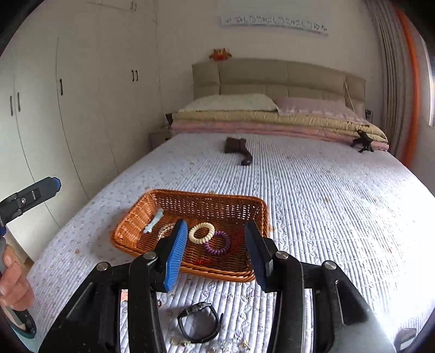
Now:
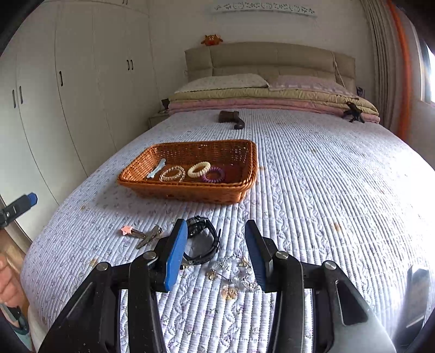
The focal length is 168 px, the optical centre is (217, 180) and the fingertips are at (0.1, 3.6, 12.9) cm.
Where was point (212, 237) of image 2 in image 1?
[213, 318]
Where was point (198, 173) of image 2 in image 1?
[200, 240]
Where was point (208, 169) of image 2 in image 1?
[211, 235]
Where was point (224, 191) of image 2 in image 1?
[229, 278]
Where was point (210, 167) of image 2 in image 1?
[214, 233]
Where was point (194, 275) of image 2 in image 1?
[195, 351]
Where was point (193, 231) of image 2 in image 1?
[195, 309]
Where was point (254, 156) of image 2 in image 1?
[264, 217]
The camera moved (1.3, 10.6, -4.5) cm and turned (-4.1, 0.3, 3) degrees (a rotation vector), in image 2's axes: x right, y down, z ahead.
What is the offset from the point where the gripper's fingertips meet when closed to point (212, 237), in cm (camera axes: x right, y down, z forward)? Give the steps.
In image 1: (213, 318)
Lens distortion: too large to triangulate
Depth ≈ 25.5 cm
Right of the camera ≈ -0.8 cm
Down from the camera ≈ 9.0 cm
Offset = (right, down, depth) − fingertips = (-0.8, 9.0, 25.5) − (0.1, 3.6, 12.9) = (-0.9, 5.4, 12.6) cm
Between the fingers? no
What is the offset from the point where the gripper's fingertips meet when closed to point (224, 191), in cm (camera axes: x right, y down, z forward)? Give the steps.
In image 1: (229, 278)
Lens distortion: too large to triangulate
Depth ≈ 26.4 cm
Right of the camera = (x − centre x) × depth ÷ focal length = (224 − 217) × 26.4 ÷ 168 = 1.1 cm
Down from the camera = (y − centre y) × depth ÷ focal length = (191 − 180) × 26.4 ÷ 168 = 1.7 cm
Offset = (right, down, depth) − fingertips = (1.1, 1.7, 26.4) − (0.1, 3.6, 12.9) = (1.0, -1.9, 13.5) cm
Between the fingers? no
